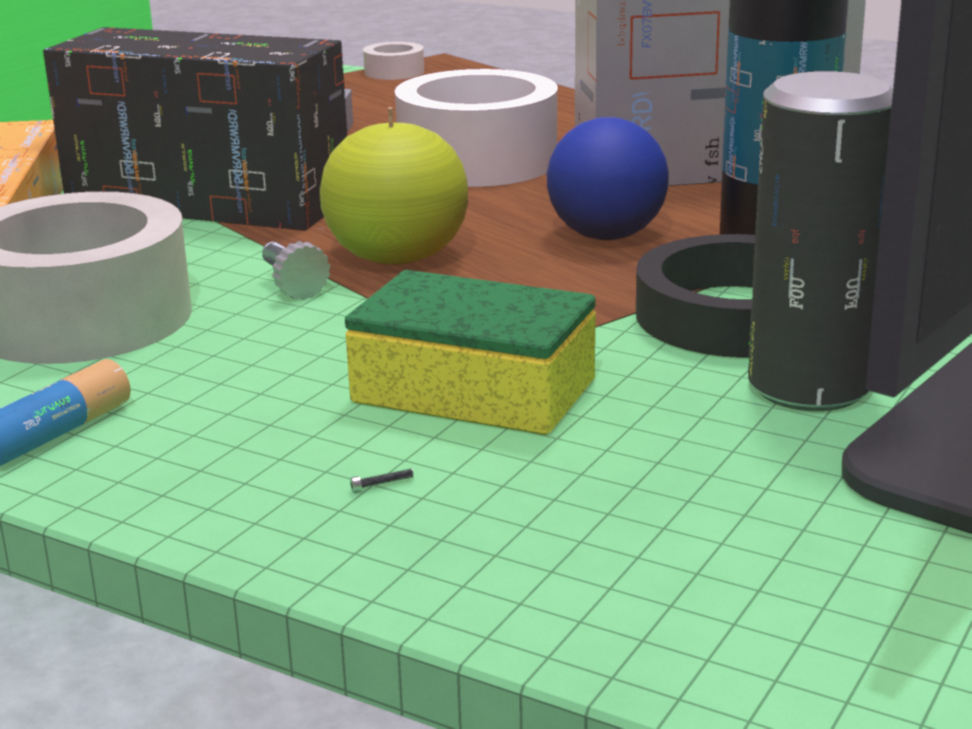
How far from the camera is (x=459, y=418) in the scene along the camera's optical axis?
0.629 metres

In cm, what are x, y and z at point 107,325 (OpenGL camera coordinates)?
(-17.5, 1.8, -69.4)

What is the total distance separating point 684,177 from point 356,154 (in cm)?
23.7

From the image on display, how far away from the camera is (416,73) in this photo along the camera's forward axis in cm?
117.9

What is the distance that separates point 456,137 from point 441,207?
153 millimetres

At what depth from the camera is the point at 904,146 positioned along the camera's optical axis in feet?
1.121

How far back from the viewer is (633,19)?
2.841ft

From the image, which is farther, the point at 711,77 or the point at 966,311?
the point at 711,77

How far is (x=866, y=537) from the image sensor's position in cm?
54.0

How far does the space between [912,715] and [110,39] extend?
0.631m

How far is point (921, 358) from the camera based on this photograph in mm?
373

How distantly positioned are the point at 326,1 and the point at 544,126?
5.452 m

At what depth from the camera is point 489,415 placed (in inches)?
24.51

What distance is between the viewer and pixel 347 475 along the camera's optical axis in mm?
591

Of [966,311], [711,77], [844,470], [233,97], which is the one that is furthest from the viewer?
[711,77]

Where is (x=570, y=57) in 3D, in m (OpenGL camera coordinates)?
(0.292, 1.057, -5.157)
